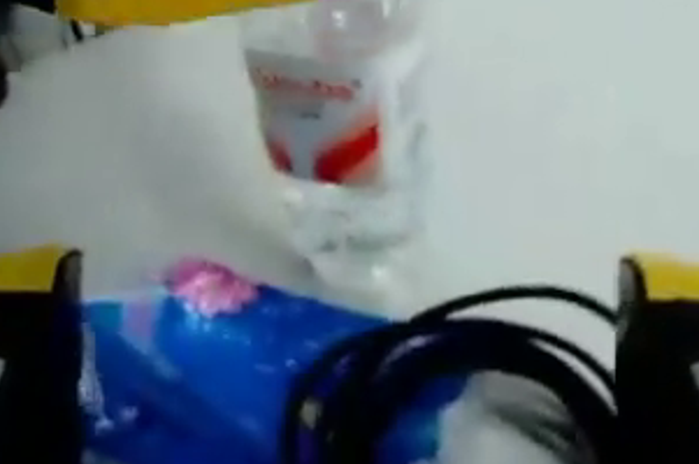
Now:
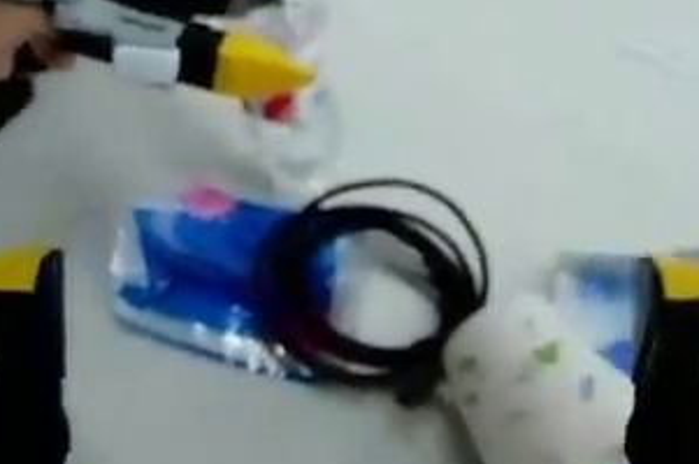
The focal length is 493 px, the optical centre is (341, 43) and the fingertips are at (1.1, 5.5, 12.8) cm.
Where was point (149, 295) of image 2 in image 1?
[115, 429]
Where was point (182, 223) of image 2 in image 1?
[168, 327]
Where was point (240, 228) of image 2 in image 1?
[261, 346]
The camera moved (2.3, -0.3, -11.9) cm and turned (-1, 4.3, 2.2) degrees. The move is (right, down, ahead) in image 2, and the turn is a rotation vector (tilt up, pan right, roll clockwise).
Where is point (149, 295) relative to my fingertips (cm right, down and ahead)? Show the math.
Match in image 1: (115, 429)
Lens distortion: too large to triangulate
Estimated depth: about 23.1 cm
Right of the camera: about -10.6 cm
Down from the camera: about 14.0 cm
From the fingertips = (right, down, depth) - fingertips = (-10.6, 14.0, 23.1) - (1.1, 5.5, 12.8) = (-11.7, 8.5, 10.3) cm
Is that point where the fingertips would close? no
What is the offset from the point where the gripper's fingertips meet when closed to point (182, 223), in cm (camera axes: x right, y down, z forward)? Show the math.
Match in image 1: (168, 327)
Lens distortion: too large to triangulate
Estimated depth: about 26.7 cm
Right of the camera: about -9.4 cm
Down from the camera: about 10.7 cm
From the fingertips = (right, down, depth) - fingertips = (-9.4, 10.7, 26.7) - (1.1, 5.5, 12.8) = (-10.5, 5.2, 13.9) cm
Is that point where the fingertips would close? no
